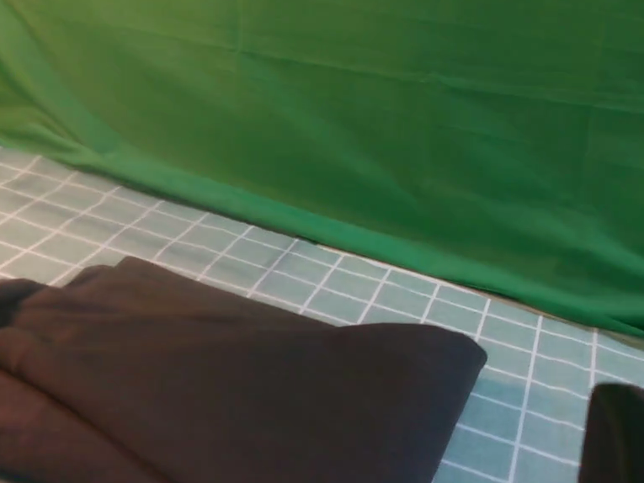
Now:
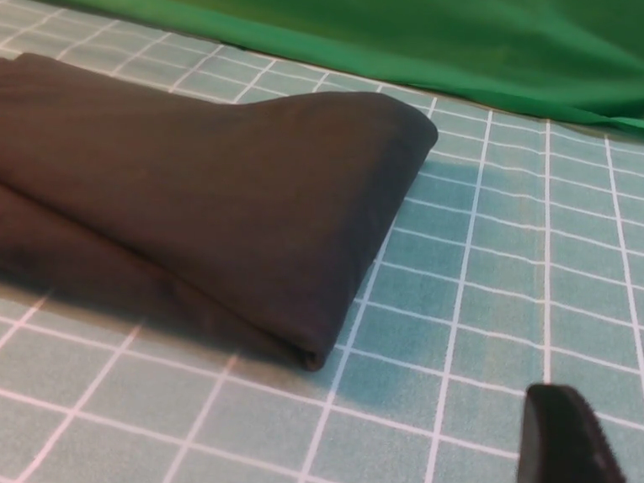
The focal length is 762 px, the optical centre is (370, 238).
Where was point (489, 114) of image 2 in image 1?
[539, 319]
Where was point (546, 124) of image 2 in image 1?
[593, 333]
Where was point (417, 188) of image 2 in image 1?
[466, 414]
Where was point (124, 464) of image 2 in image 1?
out of view
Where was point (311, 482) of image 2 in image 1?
out of view
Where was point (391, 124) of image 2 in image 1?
[443, 358]
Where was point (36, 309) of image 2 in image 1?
out of view
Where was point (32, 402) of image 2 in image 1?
out of view
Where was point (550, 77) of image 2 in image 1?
[598, 286]
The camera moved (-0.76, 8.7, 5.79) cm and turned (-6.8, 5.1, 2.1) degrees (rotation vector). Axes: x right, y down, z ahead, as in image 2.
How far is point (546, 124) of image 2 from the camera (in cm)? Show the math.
Match in image 1: (593, 333)
Lens distortion: small
With the camera's turn undone = (593, 333) rotated by (6.8, -5.1, -2.1) degrees = (521, 234)
Shift in y = 234 - 124 = 110 px
Pixels from centre = 234 - 238 = -4 px
Depth = (focal length × move down - pixels from centre × move ahead) / shift = (762 × 8.7 - (-4) × 5.79) / 110 = (6629.4 - (-23.16)) / 110 = 6652.56 / 110 = 60.5 cm
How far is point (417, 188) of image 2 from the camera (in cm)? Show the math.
Match in image 1: (466, 414)
Lens distortion: small
With the camera's turn undone = (466, 414) rotated by (6.8, -5.1, -2.1) degrees = (401, 318)
Shift in y = 318 - 188 = 130 px
Pixels from centre = 318 - 238 = 80 px
Depth = (focal length × move down - pixels from centre × move ahead) / shift = (762 × 8.7 - 80 × 5.79) / 130 = (6629.4 - 463.2) / 130 = 6166.2 / 130 = 47.4 cm
